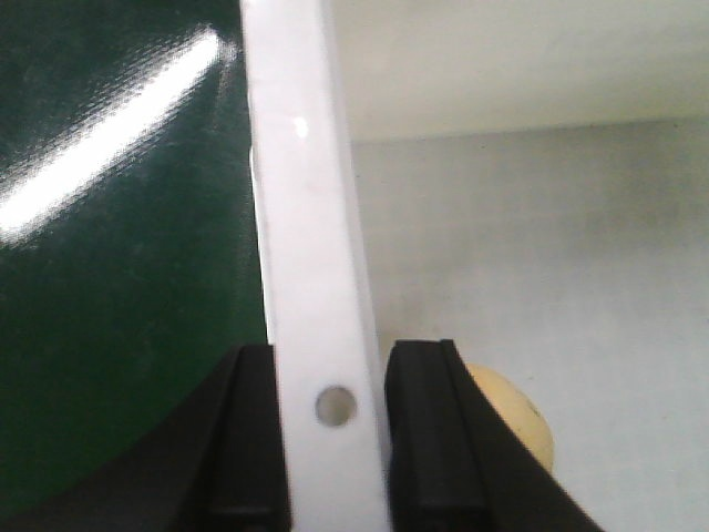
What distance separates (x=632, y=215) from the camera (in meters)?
0.34

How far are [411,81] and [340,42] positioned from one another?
59 millimetres

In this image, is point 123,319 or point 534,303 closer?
point 123,319

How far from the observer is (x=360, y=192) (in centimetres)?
32.4

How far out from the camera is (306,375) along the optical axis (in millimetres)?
81

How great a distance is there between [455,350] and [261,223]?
0.147ft

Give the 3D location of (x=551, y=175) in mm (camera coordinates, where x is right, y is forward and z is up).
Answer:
(132, 343, 42)

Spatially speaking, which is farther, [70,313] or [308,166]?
[70,313]

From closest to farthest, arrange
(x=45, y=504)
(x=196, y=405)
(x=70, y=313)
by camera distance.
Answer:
(x=45, y=504)
(x=196, y=405)
(x=70, y=313)

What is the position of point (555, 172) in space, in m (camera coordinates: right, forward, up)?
(0.135, 0.344, 0.044)

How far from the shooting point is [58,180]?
0.31 meters

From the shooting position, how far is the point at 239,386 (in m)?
0.09

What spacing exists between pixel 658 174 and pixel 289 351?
0.35 metres

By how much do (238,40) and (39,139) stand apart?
5.12 inches

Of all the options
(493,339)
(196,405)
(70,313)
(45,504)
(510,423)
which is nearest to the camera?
(45,504)

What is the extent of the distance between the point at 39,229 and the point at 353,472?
27.9cm

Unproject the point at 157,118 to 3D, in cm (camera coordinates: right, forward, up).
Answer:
(-10.7, 32.4, 7.3)

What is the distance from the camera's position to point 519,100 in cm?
30.1

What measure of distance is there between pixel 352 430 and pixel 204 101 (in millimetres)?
286

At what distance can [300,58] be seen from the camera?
0.09 meters

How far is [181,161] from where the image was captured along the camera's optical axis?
0.32 m

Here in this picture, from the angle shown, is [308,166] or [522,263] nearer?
[308,166]

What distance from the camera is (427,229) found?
325mm
